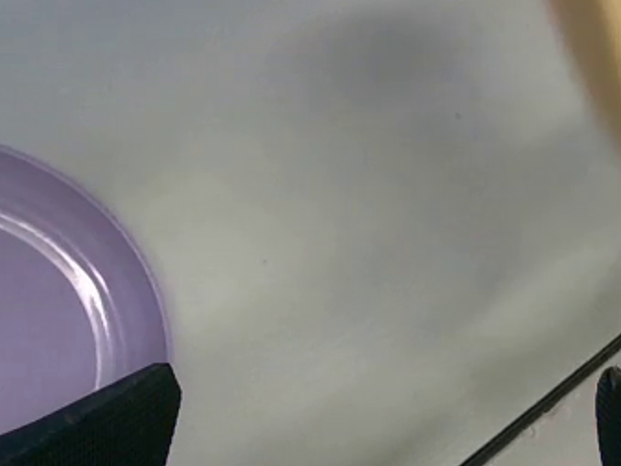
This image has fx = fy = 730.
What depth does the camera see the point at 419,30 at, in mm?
It's roughly 488 mm from the lens.
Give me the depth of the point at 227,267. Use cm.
39.5 cm from the camera.
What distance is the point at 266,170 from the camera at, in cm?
41.9 cm, roughly.
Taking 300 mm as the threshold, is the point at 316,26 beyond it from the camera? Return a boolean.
true
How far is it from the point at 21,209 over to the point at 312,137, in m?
It comes to 0.162 m.
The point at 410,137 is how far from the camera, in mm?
465 mm, roughly.
